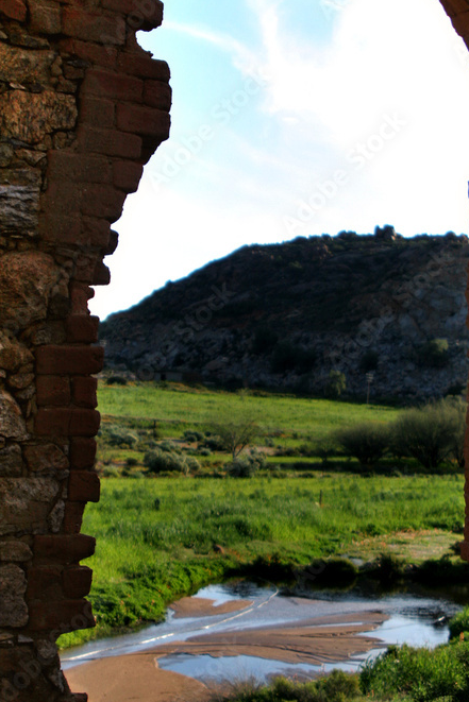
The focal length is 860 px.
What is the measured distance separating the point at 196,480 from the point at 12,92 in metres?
22.9

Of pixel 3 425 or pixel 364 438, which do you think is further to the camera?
pixel 364 438

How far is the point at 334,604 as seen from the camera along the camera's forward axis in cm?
1506

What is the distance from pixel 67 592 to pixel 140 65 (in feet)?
7.50

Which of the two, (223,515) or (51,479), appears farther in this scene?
(223,515)

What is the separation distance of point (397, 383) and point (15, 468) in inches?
2307

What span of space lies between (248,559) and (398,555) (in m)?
3.27

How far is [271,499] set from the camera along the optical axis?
22.7 m

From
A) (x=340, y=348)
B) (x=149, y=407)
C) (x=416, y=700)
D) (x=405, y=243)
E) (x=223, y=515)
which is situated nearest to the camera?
(x=416, y=700)

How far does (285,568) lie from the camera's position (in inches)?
680

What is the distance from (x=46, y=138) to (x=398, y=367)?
197 feet

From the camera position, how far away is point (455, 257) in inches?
2748

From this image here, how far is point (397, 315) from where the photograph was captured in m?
66.1

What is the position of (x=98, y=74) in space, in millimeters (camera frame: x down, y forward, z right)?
(-1187, 3721, -583)

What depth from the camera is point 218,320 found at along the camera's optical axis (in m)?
73.5

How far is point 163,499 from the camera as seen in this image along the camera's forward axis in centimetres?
2137

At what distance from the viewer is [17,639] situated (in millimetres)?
3532

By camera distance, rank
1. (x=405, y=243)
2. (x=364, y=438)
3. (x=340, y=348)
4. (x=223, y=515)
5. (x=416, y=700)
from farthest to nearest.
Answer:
(x=405, y=243) → (x=340, y=348) → (x=364, y=438) → (x=223, y=515) → (x=416, y=700)

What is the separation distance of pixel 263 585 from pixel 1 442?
44.5ft

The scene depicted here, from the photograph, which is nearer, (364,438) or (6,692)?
(6,692)

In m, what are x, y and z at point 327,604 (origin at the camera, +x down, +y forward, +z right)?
(4.44, 15.03, 1.62)

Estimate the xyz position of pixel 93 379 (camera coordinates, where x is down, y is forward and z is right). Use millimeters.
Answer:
(122, 3700, -602)

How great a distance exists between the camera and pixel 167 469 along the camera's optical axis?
27104 mm
